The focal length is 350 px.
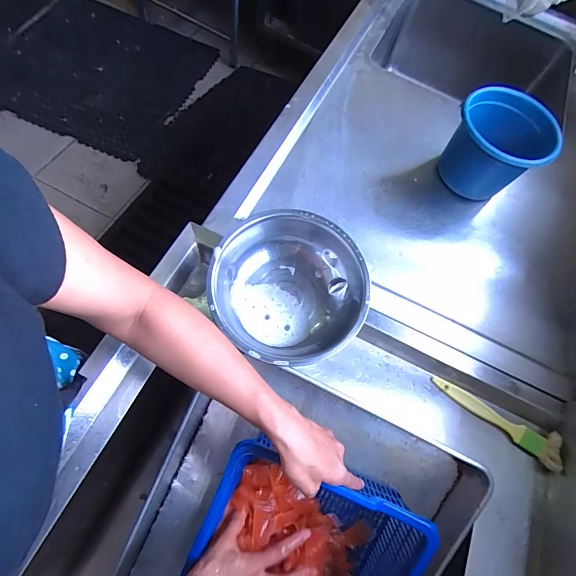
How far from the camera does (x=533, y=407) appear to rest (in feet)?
1.82

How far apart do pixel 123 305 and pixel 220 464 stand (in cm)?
34.6

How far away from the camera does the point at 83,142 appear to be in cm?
159.6

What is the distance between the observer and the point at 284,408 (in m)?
0.38

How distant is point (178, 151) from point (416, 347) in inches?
59.50

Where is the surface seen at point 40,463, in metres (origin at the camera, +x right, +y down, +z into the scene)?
(-0.184, 0.130, 0.261)

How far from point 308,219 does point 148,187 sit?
50.34 inches

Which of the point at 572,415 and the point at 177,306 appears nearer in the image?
the point at 177,306

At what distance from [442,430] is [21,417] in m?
0.52

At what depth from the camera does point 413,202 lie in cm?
70.4

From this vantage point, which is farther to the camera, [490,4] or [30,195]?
[490,4]

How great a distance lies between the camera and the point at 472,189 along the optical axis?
0.71 meters

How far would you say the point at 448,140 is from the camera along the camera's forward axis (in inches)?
30.22

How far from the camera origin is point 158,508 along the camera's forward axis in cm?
55.4

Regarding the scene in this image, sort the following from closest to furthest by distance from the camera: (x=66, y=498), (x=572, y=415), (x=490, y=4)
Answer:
1. (x=66, y=498)
2. (x=572, y=415)
3. (x=490, y=4)

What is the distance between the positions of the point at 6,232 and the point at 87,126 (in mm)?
1745

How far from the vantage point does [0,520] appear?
0.750ft

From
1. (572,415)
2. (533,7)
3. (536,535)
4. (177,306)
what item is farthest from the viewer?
(533,7)

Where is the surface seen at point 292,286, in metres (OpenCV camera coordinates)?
(0.008, -0.002, 0.579)

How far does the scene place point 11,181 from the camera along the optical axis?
219mm

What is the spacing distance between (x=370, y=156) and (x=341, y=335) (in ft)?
1.37

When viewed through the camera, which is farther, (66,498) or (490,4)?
(490,4)

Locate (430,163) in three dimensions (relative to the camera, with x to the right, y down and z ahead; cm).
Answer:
(30.4, -26.7, 75.3)
